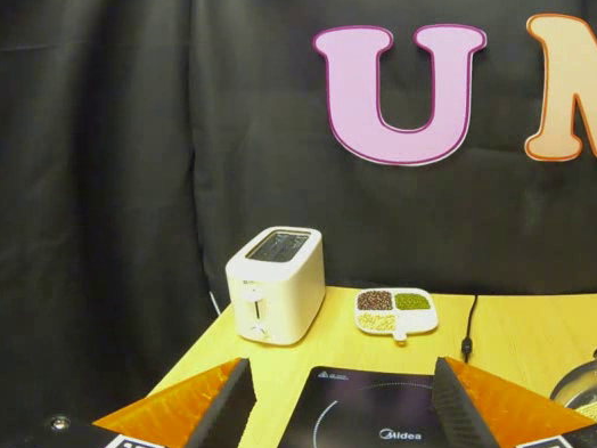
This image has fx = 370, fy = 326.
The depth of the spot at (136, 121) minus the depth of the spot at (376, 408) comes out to 0.266 m.
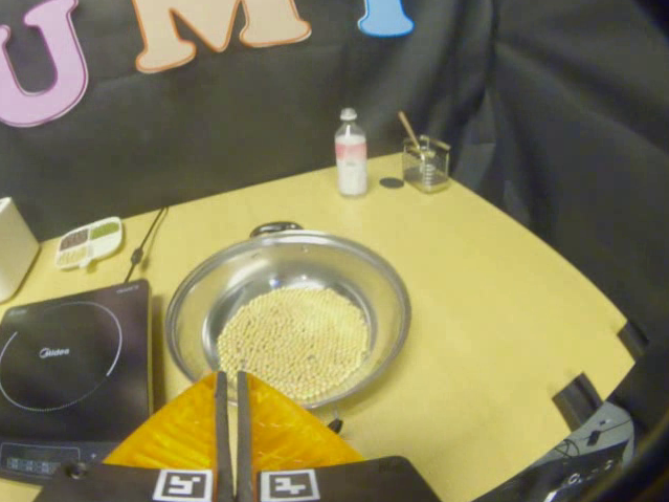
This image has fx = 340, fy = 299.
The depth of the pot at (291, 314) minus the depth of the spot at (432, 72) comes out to -0.310 m.
